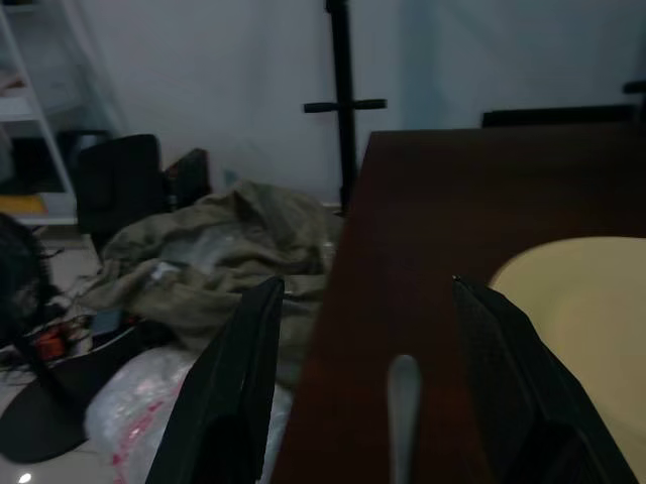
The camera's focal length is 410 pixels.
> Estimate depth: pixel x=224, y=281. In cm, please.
76.6
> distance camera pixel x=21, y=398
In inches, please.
42.1
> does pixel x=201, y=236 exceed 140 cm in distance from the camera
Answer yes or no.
no
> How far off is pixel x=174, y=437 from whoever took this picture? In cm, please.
7.2
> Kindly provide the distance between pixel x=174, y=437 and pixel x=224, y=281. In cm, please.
71.4
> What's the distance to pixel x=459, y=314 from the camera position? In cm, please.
10.0
